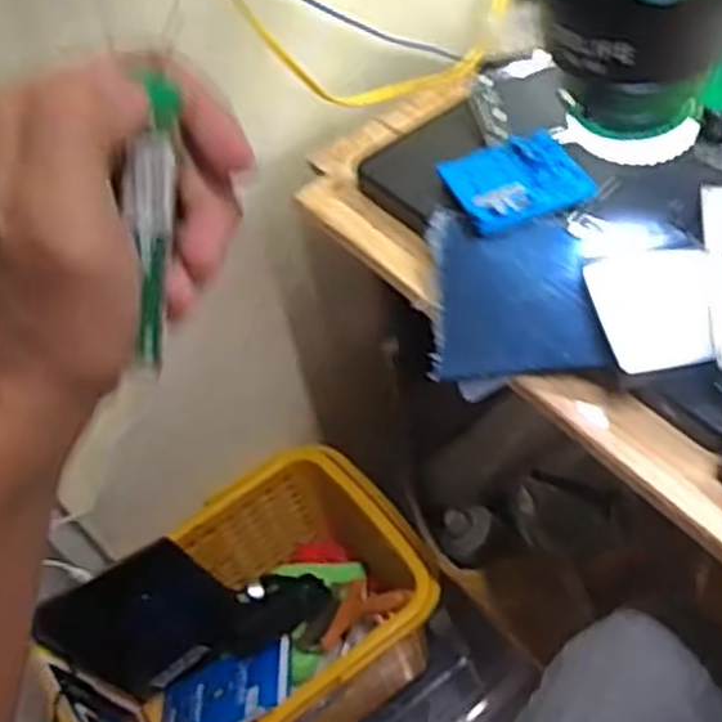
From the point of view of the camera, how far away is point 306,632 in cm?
99.1

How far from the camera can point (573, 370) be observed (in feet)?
1.852

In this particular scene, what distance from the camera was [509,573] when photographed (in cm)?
82.1

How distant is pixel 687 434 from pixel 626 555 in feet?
1.045

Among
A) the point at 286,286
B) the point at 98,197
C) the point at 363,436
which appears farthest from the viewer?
the point at 363,436

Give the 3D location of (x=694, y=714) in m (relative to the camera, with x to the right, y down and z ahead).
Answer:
(0.212, 0.226, 0.533)

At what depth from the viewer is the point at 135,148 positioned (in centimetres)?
28.0

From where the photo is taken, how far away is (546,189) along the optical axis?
63.5 cm

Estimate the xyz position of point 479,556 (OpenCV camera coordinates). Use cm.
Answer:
(12.3, 19.9, 89.0)

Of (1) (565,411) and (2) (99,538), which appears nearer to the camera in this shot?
(1) (565,411)

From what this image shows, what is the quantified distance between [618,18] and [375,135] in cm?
34.9

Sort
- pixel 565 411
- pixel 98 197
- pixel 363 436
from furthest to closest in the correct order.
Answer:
pixel 363 436 > pixel 565 411 > pixel 98 197

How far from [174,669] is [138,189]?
82.8 cm

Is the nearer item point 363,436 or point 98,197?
point 98,197

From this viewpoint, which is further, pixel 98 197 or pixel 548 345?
pixel 548 345

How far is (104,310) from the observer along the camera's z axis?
25.9 cm

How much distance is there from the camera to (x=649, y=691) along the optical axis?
1.788 ft

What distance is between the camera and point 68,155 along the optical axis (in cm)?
24.3

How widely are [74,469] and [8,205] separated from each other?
2.119ft

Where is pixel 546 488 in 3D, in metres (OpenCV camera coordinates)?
(0.211, 0.145, 0.984)

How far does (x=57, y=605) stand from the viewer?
2.900 ft

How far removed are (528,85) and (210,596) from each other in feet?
1.994

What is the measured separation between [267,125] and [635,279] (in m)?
0.376
